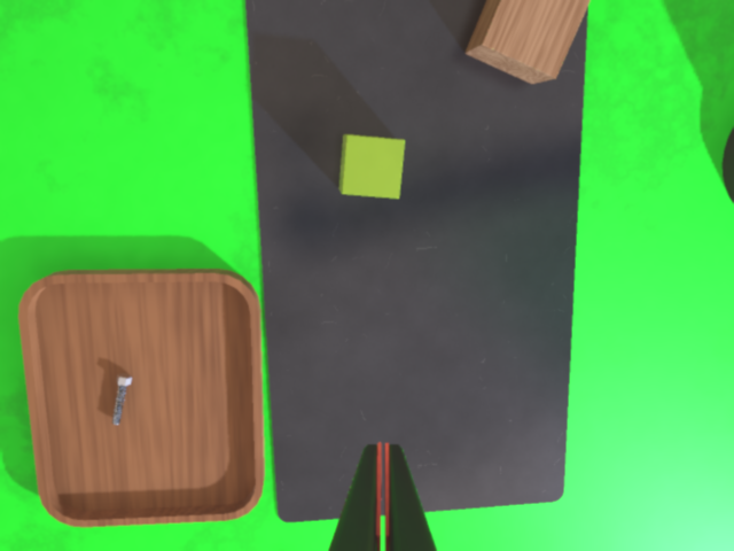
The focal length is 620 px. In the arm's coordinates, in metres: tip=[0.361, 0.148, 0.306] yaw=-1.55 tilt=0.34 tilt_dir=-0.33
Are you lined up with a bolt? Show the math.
Bolt: pixel (120, 396)
Spot straight below the gripper: (331, 236)
Error right in the picture ≈ -0.134 m
Error up in the picture ≈ -0.097 m
Picture right, in the arm's axes = (cos(yaw), sin(yaw)) = (cos(-1.55), sin(-1.55)) = (0.021, -1.000)
Picture up, in the arm's axes = (-sin(yaw), cos(yaw)) = (1.000, 0.021)
Move = error right × picture right + error up × picture up = -0.134 × (0.021, -1.000) + (-0.097) × (1.000, 0.021) = (-0.100, 0.132) m
Goal = tip + move = (0.361, 0.148) + (-0.100, 0.132) = (0.261, 0.280) m
Distance to move = √((-0.100)² + 0.132²) = 0.166 m
Lined up (within 0.02 m)? 0.166 ≥ 0.02, so no
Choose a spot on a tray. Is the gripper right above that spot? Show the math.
Tray: pixel (170, 400)
Spot straight below the gripper: (331, 236)
Error right in the picture ≈ -0.105 m
Error up in the picture ≈ -0.104 m
Picture right, in the arm's axes = (cos(yaw), sin(yaw)) = (cos(-1.55), sin(-1.55)) = (0.021, -1.000)
Picture up, in the arm's axes = (-sin(yaw), cos(yaw)) = (1.000, 0.021)
Move = error right × picture right + error up × picture up = -0.105 × (0.021, -1.000) + (-0.104) × (1.000, 0.021) = (-0.106, 0.103) m
Goal = tip + move = (0.361, 0.148) + (-0.106, 0.103) = (0.255, 0.251) m
Distance to move = √((-0.106)² + 0.103²) = 0.148 m
Lined up (within 0.02 m)? 0.148 ≥ 0.02, so no
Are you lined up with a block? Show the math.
Block: pixel (371, 165)
Spot straight below the gripper: (331, 236)
Error right in the picture ≈ 0.022 m
Error up in the picture ≈ 0.045 m
Picture right, in the arm's axes = (cos(yaw), sin(yaw)) = (cos(-1.55), sin(-1.55)) = (0.021, -1.000)
Picture up, in the arm's axes = (-sin(yaw), cos(yaw)) = (1.000, 0.021)
Move = error right × picture right + error up × picture up = 0.022 × (0.021, -1.000) + 0.045 × (1.000, 0.021) = (0.045, -0.021) m
Goal = tip + move = (0.361, 0.148) + (0.045, -0.021) = (0.406, 0.127) m
Distance to move = √(0.045² + (-0.021)²) = 0.050 m
Lined up (within 0.02 m)? 0.050 ≥ 0.02, so no
